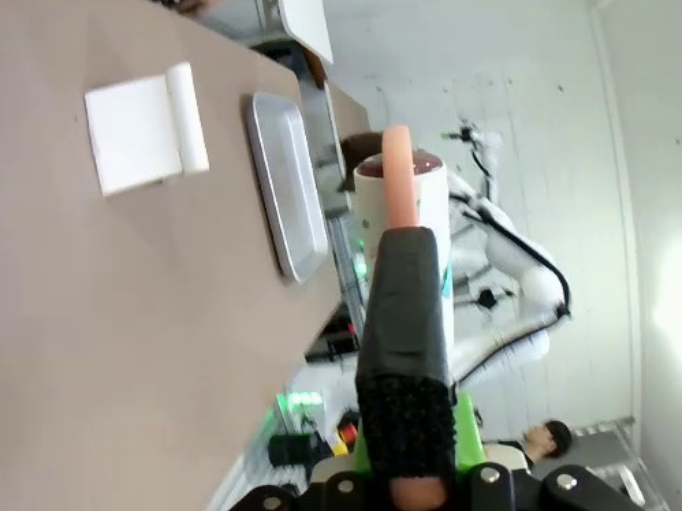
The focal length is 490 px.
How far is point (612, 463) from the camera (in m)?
3.947
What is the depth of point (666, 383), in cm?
340.3
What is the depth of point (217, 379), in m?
0.589
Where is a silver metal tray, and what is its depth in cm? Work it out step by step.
Pixel: (276, 131)
Opposite edges: (268, 95), (307, 278)
Size in the image = √((307 − 268)² + (278 − 95)²) = 187 px
True size ≈ 37.4 cm
Depth = focal length × true size / size in the image = 490 × 37.4 / 187 = 98.0 cm
